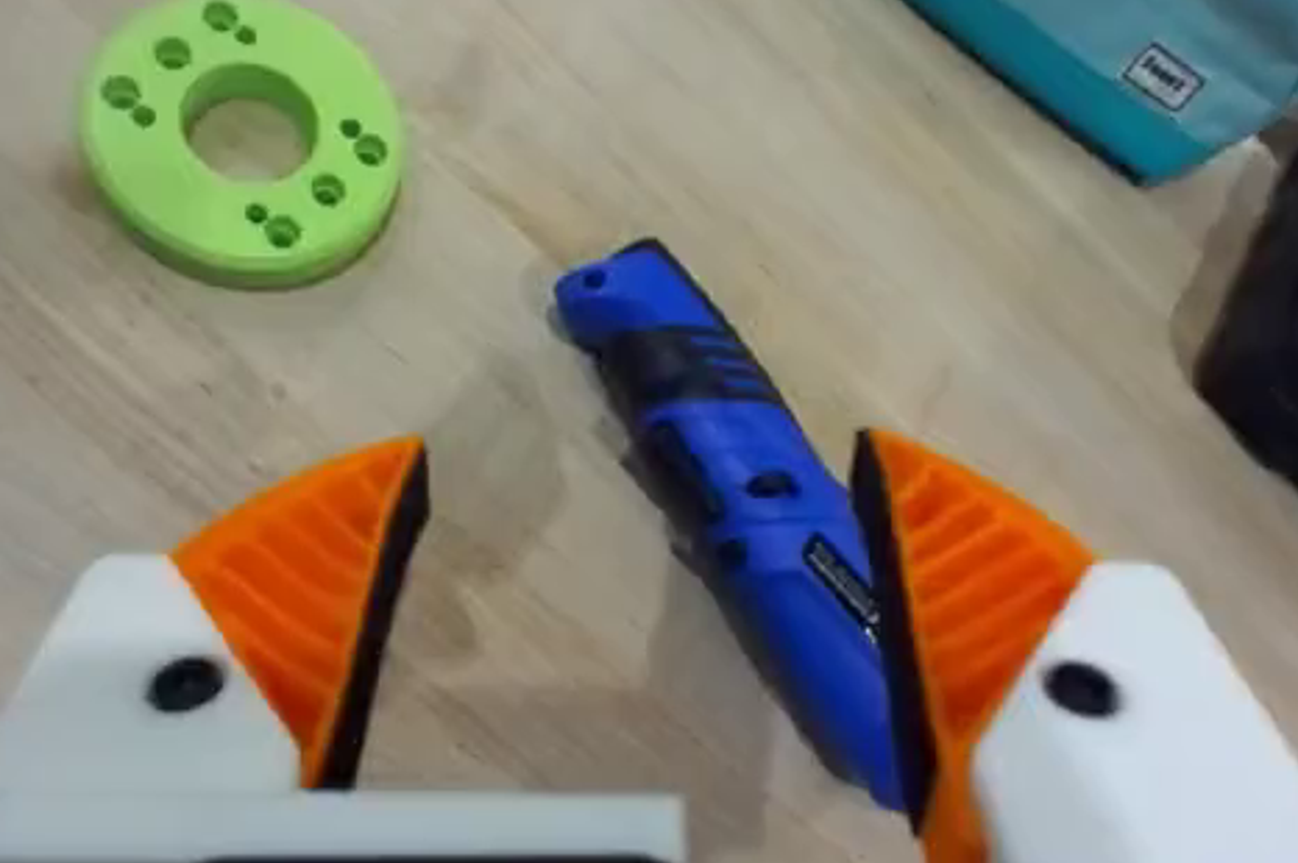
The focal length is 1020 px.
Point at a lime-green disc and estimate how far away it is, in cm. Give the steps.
Pixel: (221, 45)
Edges: (84, 140), (402, 140)
Apparent span = 402 - 84 = 318 px
Actual span: about 8.7 cm
Depth = focal length * actual span / apparent span = 1020 * 8.7 / 318 = 27.9 cm
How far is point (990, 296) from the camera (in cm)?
41.2
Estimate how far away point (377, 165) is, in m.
0.31
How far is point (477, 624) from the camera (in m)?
0.31
